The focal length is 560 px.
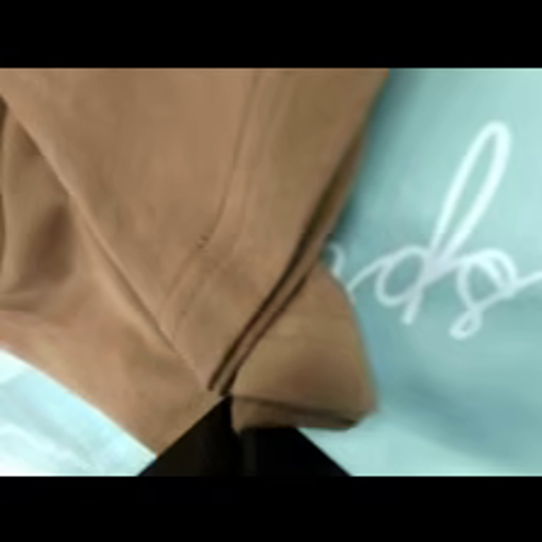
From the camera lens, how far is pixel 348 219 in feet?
0.425

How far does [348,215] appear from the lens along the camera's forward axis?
129 mm

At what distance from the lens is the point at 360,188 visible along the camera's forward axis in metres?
0.125

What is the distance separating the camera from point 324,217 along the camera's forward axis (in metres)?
0.131
